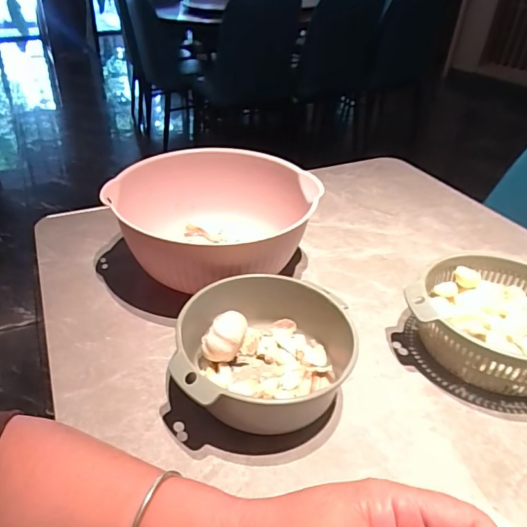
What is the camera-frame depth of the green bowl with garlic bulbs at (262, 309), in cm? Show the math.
Edge pixels: (170, 358), (357, 357)
True span across the view ≈ 18.3 cm
Apparent span = √((357 − 170)² + (358 − 357)²) = 187 px
Focal length ≈ 450 px
Distance = focal length × true span ÷ apparent span = 450 × 18.3 ÷ 187 = 44.0 cm
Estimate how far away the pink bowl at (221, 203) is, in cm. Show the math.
Edge pixels: (123, 236), (324, 189)
True span across the view ≈ 27.3 cm
Apparent span = √((324 − 123)² + (236 − 189)²) = 206 px
Distance = focal length × true span ÷ apparent span = 450 × 27.3 ÷ 206 = 59.6 cm
